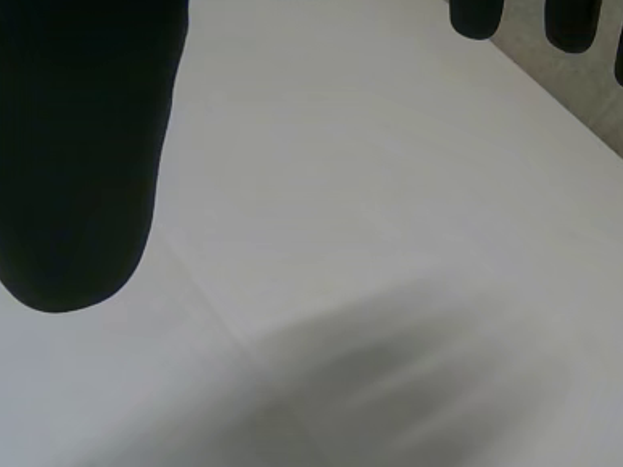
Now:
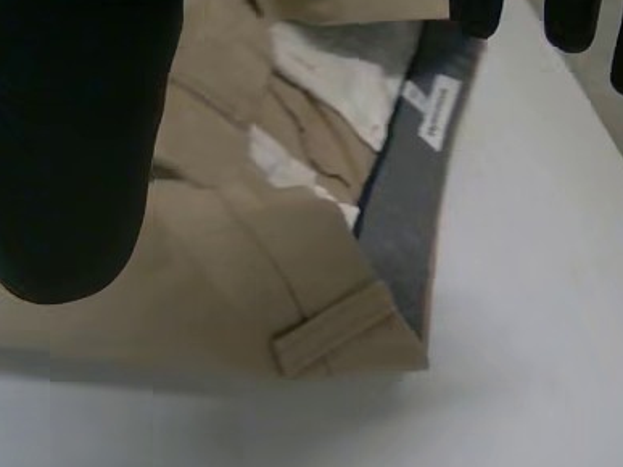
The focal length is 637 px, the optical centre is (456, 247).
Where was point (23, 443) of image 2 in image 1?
out of view
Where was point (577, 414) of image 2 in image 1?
[616, 359]
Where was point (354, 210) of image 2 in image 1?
moved
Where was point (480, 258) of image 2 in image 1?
[480, 244]
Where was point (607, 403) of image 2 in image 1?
out of view
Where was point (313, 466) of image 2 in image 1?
out of view
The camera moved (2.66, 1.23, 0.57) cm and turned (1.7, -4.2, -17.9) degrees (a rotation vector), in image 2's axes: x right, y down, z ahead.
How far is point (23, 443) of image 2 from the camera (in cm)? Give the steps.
Match in image 1: out of view, so can't triangulate
Depth by eye ≈ 17.4 cm
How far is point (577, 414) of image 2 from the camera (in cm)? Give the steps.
Match in image 1: (616, 359)
Lens distortion: small
With the camera's turn undone = (616, 359) rotated by (-1.7, 4.2, 17.9) degrees = (620, 433)
Parallax in x = 620 - 577 = 43 px
Pixels from centre = 620 - 456 = 164 px
Depth = (focal length × move right - pixels from centre × move ahead) / parallax = (637 × 2.66 - 164 × 0.57) / 43 = (1694.42 - 93.48) / 43 = 1600.94 / 43 = 37.2 cm
